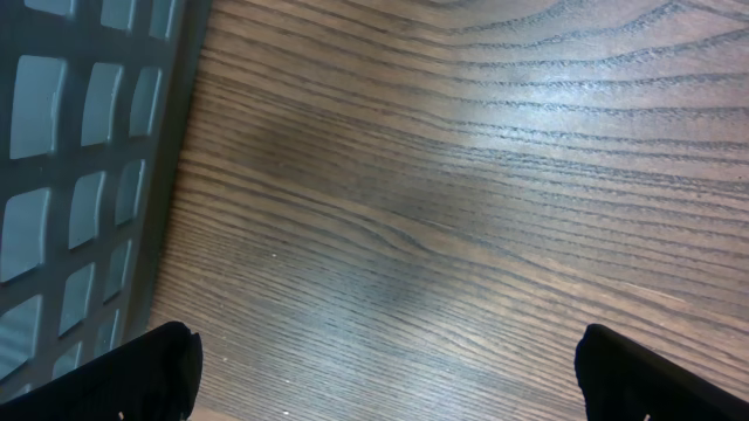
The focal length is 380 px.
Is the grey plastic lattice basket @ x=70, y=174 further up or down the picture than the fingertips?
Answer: Up.
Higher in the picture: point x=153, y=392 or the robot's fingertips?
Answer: The robot's fingertips.
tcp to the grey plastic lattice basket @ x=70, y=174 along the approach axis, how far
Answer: Approx. 3.5cm.
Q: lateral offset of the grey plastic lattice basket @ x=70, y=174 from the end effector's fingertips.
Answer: 9.0cm left.
